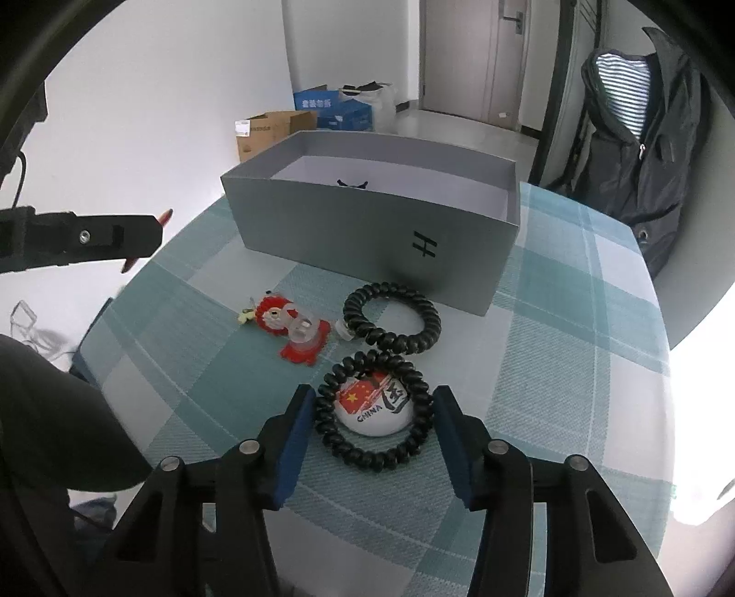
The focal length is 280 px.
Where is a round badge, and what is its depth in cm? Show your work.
Location: (373, 405)
Endpoints: (336, 415), (408, 395)
Apparent size = sqrt((408 - 336)^2 + (415 - 395)^2) = 75 px
Real size: about 3.3 cm
Distance = focal length * real size / apparent size = 280 * 3.3 / 75 = 12.3 cm
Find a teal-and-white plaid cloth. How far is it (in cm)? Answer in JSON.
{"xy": [562, 369], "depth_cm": 13.0}
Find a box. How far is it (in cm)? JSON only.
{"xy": [435, 218], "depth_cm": 12.0}
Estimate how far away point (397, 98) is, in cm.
173.2
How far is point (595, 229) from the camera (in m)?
0.213
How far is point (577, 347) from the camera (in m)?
0.138
